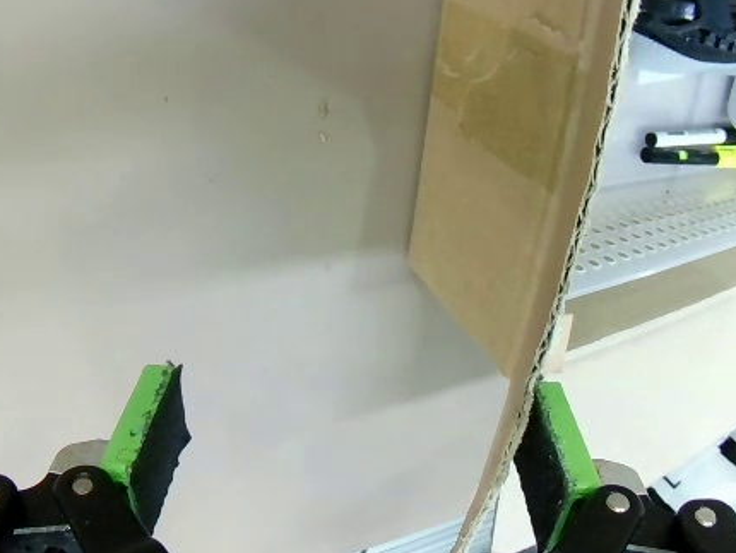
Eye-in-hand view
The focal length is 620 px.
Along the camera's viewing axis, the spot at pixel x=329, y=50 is 261 mm out.
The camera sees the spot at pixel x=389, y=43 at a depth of 271 mm.
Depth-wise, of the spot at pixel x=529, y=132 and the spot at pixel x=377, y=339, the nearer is the spot at pixel x=529, y=132.
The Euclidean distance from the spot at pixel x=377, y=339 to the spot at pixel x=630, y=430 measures 169 mm.
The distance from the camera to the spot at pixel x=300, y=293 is 333 mm.
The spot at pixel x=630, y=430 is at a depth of 353 mm.
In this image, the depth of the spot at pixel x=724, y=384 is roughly 400 mm.
